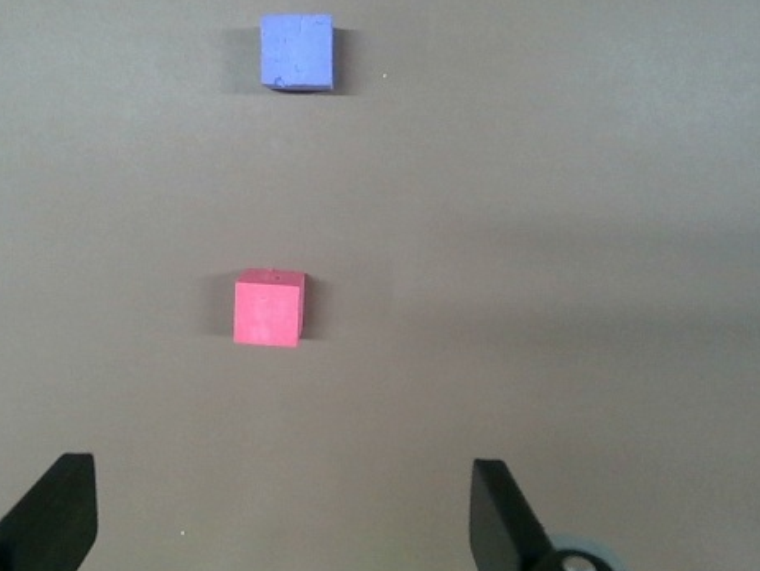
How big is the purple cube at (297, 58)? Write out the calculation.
Actual size ≈ 6.2 cm
Endpoints: (297, 15), (297, 89)
Size in the image = 89 − 15 = 74 px
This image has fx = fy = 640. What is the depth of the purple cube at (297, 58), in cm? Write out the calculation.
Depth = focal length × actual size / size in the image = 640 × 6.2 / 74 = 53.6 cm
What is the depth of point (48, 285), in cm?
65.4
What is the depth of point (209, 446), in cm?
67.9
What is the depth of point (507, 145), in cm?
61.3
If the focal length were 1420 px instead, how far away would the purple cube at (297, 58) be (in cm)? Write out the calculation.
Depth = focal length × actual size / size in the image = 1420 × 6.2 / 74 = 119.0 cm
